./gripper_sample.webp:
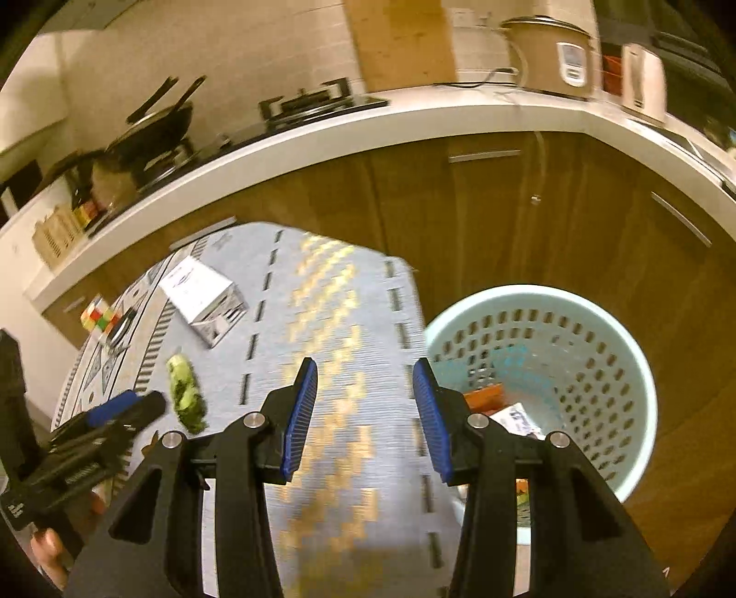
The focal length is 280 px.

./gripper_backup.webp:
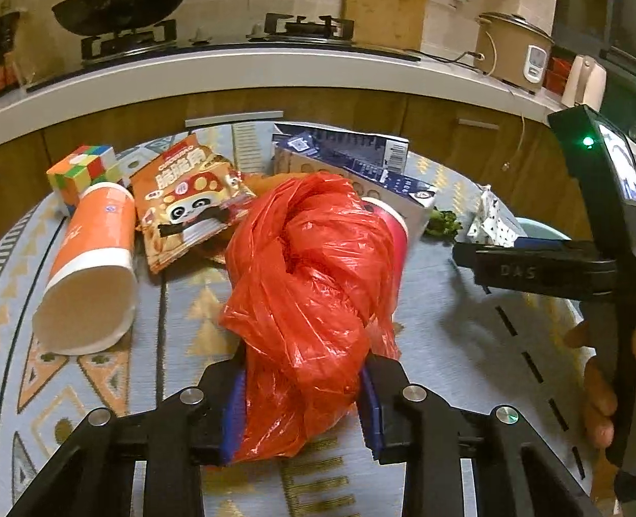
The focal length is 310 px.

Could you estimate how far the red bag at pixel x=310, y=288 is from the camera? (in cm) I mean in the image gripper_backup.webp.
The camera is 9.6 centimetres from the red bag at pixel x=310, y=288.
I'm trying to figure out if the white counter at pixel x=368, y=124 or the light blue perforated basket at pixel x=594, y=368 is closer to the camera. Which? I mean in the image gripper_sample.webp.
Looks like the light blue perforated basket.
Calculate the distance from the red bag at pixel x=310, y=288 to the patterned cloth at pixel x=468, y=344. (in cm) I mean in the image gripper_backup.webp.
Best guess: 14.2 centimetres.
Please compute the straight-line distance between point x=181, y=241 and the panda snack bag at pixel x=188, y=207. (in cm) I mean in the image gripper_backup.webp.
About 3.0 centimetres apart.
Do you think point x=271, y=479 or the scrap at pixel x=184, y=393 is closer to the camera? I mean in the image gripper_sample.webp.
Point x=271, y=479, by the look of it.
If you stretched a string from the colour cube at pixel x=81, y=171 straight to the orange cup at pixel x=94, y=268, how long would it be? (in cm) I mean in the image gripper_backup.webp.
Around 15.1 centimetres.
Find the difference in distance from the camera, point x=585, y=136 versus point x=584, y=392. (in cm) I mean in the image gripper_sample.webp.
Looks like 9.6 centimetres.
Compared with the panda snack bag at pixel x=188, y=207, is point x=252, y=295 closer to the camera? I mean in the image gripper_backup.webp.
yep
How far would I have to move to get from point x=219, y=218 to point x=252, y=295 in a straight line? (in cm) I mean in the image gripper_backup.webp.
Best guess: 12.2 centimetres.
